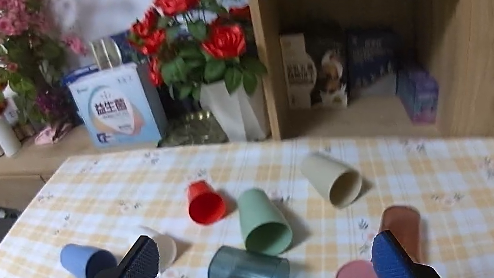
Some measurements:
After the wrist spins the camera 360 degrees about its viewing axis, where does the beige cup at (330, 177) appear, right or left?
Answer:
right
When the beige cup at (330, 177) and the green cup at (255, 219) are slid together sideways, which edge of the green cup at (255, 219) makes contact, right or left?
Answer:
right
